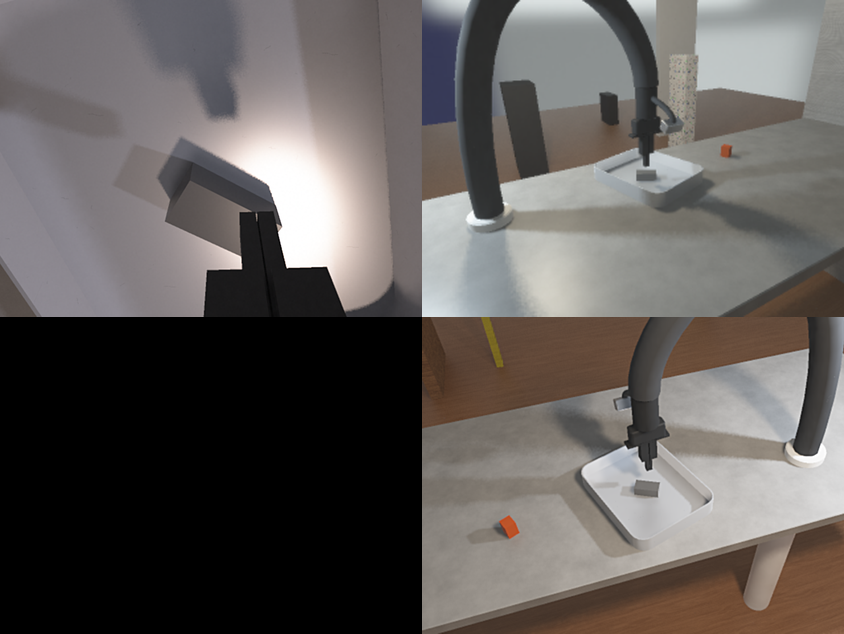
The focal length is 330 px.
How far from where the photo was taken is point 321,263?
0.205 meters

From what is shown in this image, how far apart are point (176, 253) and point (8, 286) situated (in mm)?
113

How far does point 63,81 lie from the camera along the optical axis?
16.1cm

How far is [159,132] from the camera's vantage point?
171 mm

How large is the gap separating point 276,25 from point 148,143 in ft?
0.278

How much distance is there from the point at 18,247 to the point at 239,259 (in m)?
0.121

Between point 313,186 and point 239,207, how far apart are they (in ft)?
0.157

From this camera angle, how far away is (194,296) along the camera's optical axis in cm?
21.7

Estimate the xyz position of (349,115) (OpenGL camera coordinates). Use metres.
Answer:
(0.071, 0.022, -0.165)

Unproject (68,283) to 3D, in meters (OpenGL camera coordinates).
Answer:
(-0.086, -0.075, -0.204)

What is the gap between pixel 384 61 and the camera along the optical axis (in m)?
0.151

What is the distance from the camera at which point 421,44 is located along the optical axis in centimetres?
11.9

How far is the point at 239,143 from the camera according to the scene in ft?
0.566

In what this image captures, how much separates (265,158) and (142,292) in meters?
0.120

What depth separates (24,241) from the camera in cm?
17.8

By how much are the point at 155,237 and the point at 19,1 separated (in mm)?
135

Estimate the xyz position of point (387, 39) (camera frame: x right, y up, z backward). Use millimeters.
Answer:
(78, 53, -143)

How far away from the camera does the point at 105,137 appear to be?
172 mm
